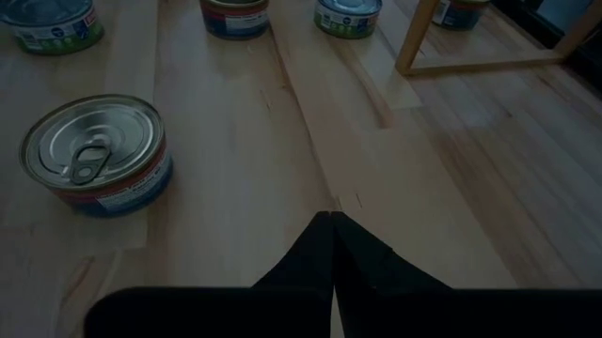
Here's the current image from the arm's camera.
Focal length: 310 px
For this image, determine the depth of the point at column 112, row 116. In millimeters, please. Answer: approximately 218 millimeters
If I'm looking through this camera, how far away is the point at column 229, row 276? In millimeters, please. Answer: approximately 200 millimeters
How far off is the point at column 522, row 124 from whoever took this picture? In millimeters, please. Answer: approximately 325 millimeters
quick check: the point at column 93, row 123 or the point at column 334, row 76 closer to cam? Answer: the point at column 93, row 123
